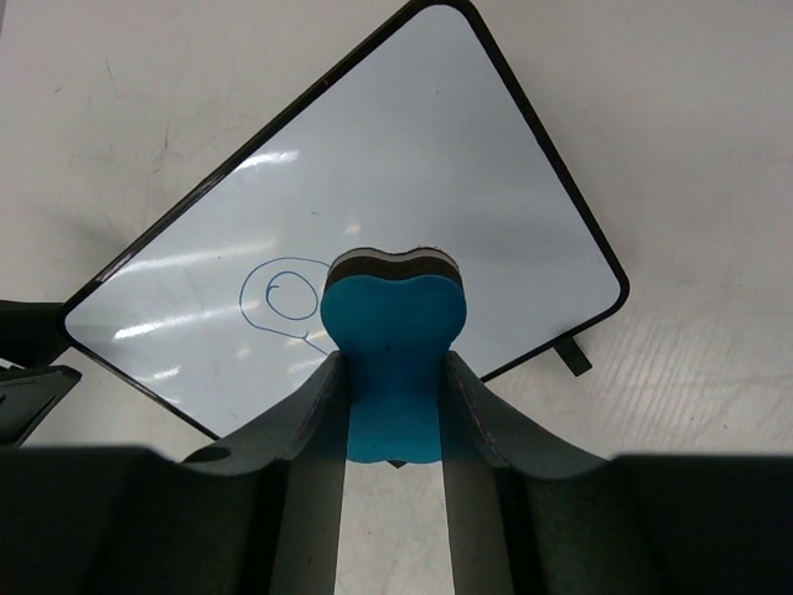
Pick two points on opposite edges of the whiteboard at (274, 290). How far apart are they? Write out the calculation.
Physical size ~ 30.2 cm
Edge pixels: (123, 376), (547, 138)
Size in pixels = sqrt((547 - 123)**2 + (376 - 138)**2) = 486 px
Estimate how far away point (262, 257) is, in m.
0.278
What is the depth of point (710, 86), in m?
0.309
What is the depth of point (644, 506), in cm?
3.2
